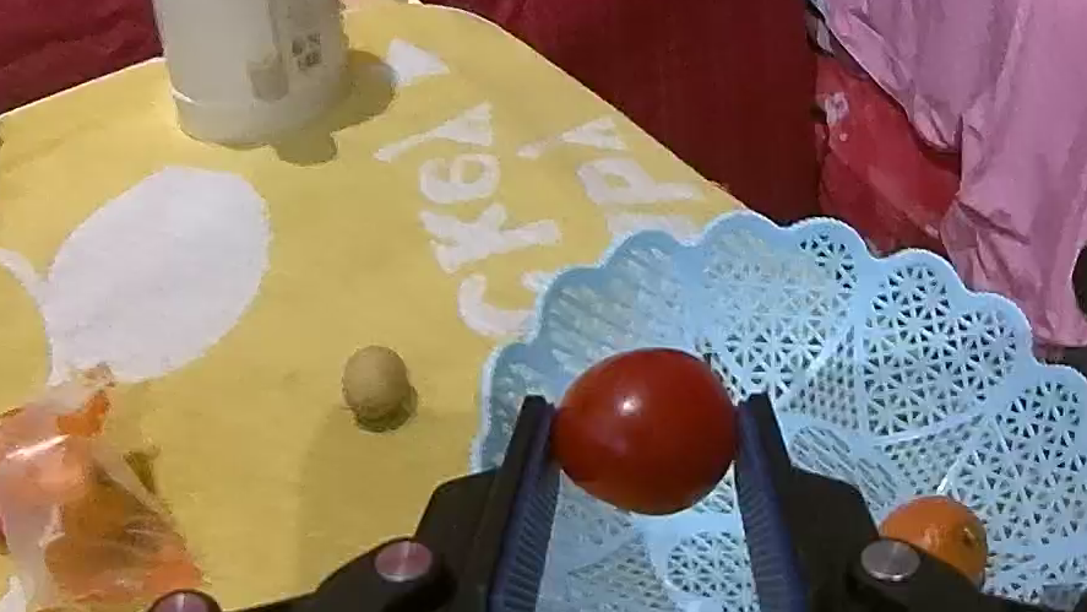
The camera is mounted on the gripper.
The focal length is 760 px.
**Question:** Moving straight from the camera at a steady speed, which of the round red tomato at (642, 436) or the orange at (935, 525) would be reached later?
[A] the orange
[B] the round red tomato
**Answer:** [A] the orange

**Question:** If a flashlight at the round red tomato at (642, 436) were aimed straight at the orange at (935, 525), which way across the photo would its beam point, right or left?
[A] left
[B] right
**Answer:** [B] right

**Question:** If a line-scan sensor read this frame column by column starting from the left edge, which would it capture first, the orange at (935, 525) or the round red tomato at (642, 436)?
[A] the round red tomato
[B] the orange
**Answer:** [A] the round red tomato

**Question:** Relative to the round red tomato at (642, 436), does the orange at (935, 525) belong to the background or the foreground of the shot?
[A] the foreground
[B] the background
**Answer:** [B] the background

